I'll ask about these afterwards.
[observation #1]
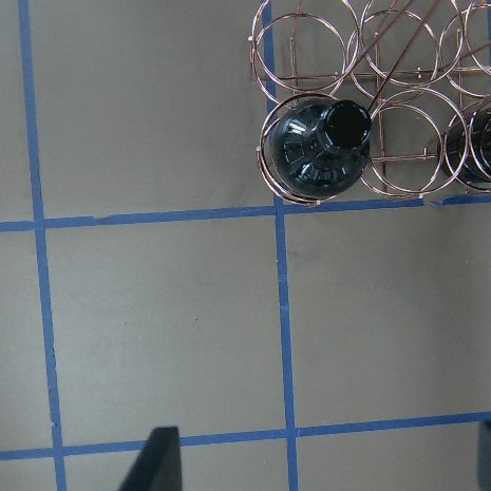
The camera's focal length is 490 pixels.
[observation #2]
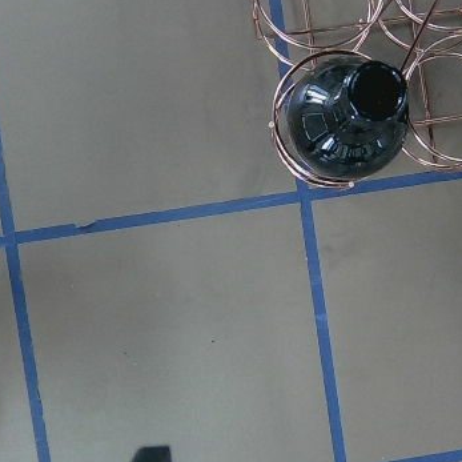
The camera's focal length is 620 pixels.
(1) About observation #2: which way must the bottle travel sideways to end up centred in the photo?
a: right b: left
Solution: b: left
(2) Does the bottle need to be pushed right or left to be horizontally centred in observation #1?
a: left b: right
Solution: a: left
